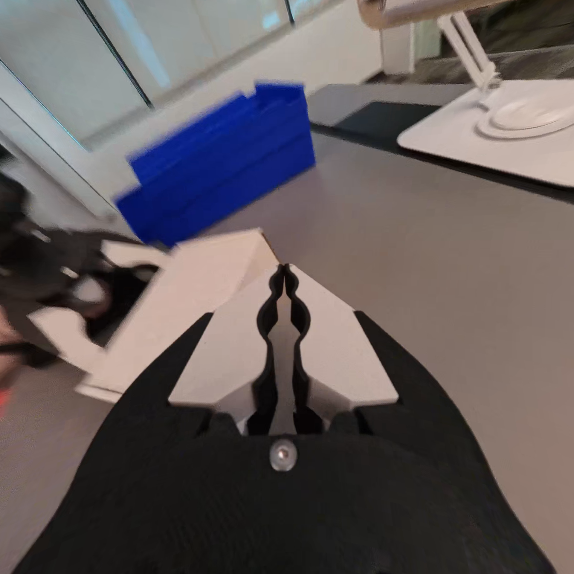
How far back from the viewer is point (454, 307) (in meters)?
0.172

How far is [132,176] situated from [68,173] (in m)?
0.491

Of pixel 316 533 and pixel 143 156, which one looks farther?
pixel 143 156

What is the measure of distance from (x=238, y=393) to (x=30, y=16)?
3.091m

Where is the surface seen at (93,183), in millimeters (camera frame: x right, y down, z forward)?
(-1850, -986, 2298)

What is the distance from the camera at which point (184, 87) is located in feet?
7.335

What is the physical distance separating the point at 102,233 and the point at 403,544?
313 millimetres

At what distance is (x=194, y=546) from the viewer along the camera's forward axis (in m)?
0.039

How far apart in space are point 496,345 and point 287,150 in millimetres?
330

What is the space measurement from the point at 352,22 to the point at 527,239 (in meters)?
3.502

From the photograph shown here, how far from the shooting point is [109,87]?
80.23 inches

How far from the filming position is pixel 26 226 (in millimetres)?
205

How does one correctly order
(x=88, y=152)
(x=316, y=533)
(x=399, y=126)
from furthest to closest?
(x=88, y=152) > (x=399, y=126) > (x=316, y=533)

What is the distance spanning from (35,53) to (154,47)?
83.7 cm

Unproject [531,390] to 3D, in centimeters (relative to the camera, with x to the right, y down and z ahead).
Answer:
(13.3, 5.6, 13.1)

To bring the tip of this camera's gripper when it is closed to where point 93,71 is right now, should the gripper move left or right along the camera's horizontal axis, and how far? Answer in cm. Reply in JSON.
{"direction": "left", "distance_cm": 156.6}

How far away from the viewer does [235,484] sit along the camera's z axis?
0.151 ft

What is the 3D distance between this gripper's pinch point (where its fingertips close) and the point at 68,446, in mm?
256

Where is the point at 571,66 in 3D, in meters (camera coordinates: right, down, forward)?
(1.831, -1.419, 1.550)

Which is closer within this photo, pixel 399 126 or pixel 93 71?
pixel 399 126

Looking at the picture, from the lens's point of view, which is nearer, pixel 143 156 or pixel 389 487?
pixel 389 487

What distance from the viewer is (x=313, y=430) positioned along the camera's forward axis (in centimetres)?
15.4

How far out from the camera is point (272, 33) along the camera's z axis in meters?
2.272

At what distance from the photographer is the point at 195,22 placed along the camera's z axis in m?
2.039

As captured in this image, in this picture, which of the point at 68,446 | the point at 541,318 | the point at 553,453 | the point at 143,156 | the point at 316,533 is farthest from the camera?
the point at 143,156

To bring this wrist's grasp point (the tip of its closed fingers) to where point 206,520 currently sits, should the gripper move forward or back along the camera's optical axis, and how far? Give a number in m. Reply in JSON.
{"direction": "back", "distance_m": 0.111}

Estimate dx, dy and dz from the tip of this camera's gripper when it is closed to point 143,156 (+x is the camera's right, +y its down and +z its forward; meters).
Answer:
(-0.261, -0.226, 0.286)
